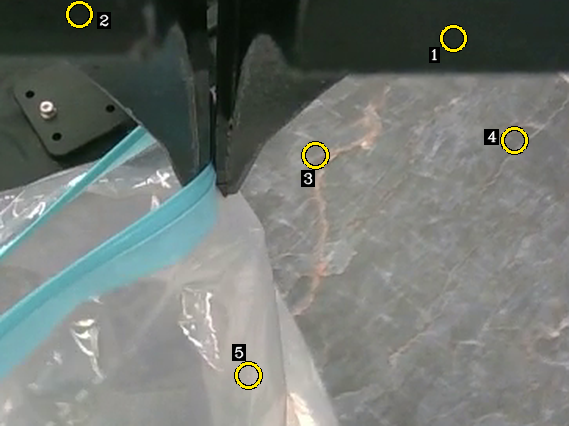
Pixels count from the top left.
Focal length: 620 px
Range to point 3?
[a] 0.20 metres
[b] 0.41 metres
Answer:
[b]
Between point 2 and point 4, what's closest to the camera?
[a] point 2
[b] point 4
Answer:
[a]
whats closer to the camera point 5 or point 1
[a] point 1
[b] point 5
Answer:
[a]
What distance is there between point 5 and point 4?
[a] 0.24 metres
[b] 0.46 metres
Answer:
[a]
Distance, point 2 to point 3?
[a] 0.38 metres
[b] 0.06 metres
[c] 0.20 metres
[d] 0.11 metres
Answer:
[a]
